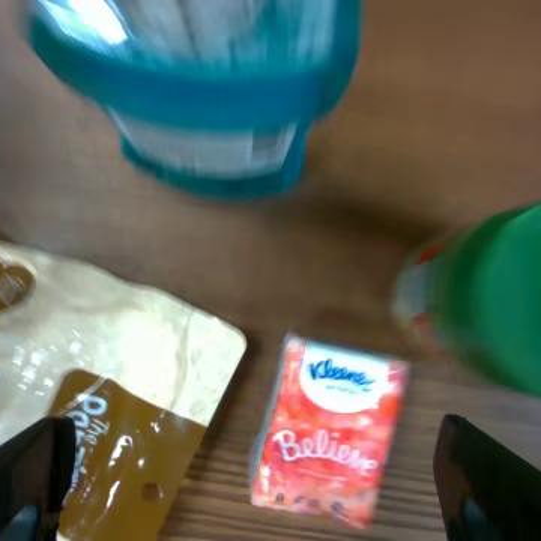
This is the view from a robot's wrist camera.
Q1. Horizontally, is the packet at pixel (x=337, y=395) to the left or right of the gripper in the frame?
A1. right

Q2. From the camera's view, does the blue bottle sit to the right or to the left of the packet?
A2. left

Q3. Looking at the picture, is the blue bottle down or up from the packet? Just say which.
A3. up

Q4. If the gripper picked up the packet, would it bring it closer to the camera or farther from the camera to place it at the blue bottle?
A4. closer

